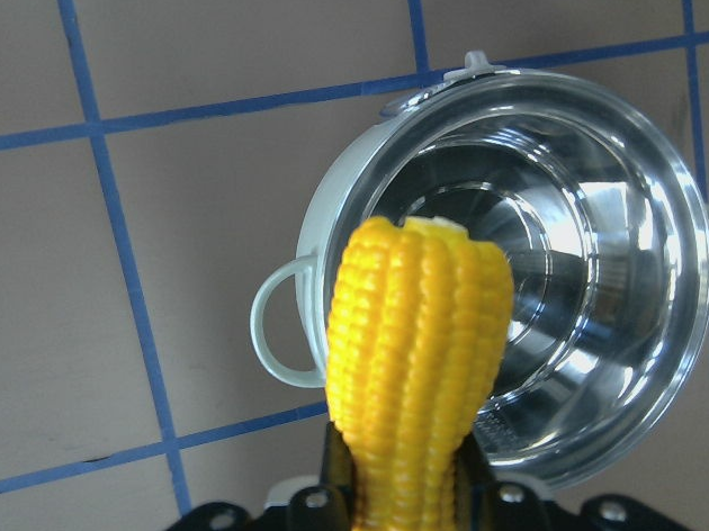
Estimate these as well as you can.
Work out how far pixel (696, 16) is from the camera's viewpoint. Somewhere near 43.8 cm.
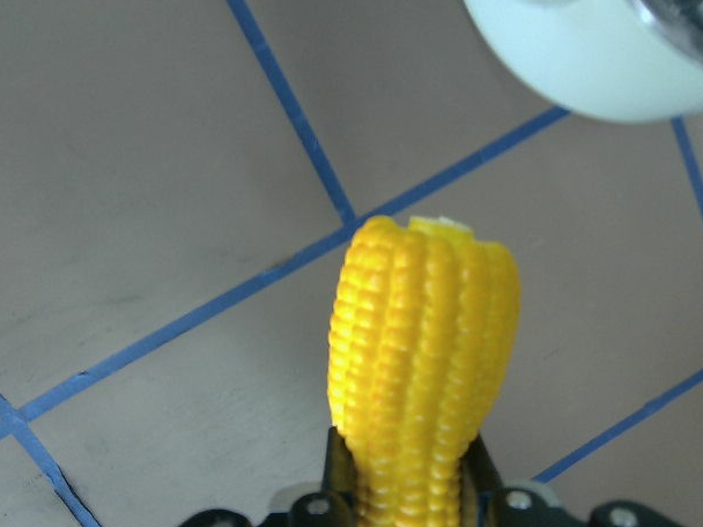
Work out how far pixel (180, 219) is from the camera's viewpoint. Somewhere near 32.5 cm.
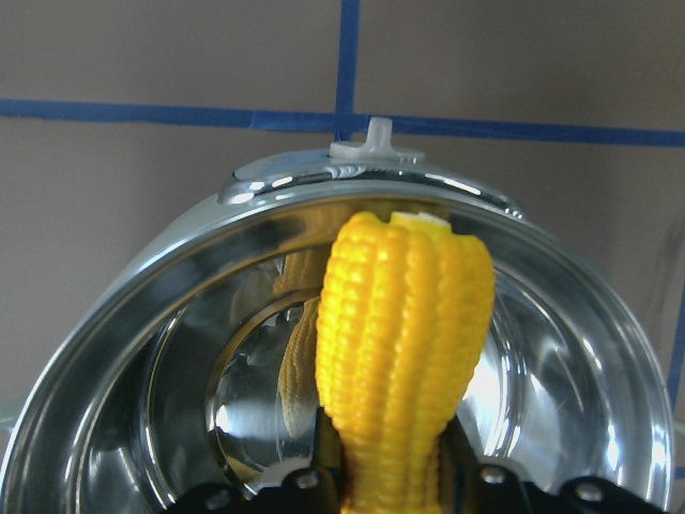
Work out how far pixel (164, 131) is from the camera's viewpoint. Somewhere near 26.4 cm.
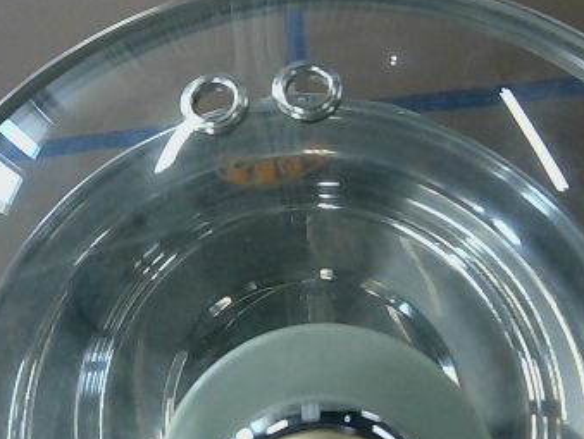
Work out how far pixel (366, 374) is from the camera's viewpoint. Somewhere near 15.9 cm.
